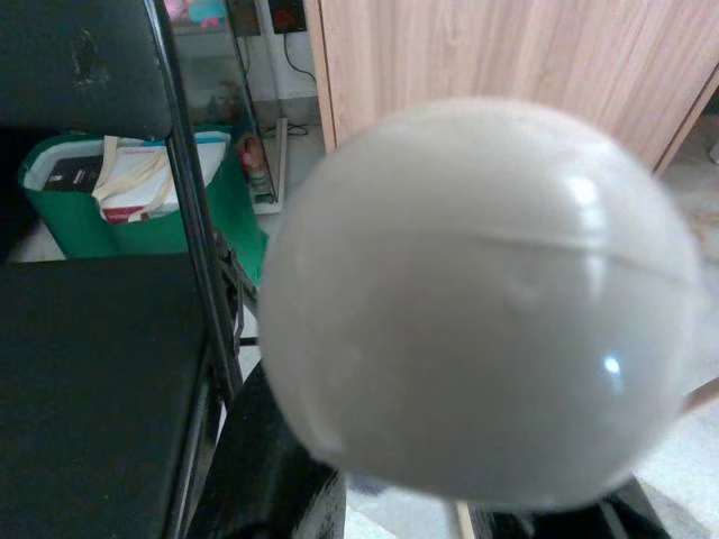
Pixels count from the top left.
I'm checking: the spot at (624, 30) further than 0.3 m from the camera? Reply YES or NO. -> YES
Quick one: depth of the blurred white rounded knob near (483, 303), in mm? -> about 73 mm
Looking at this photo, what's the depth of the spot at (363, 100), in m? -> about 0.659 m
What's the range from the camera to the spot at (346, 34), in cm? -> about 58.1 cm
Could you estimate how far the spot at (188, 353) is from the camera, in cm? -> about 42.4 cm
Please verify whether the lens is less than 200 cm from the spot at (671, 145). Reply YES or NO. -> YES
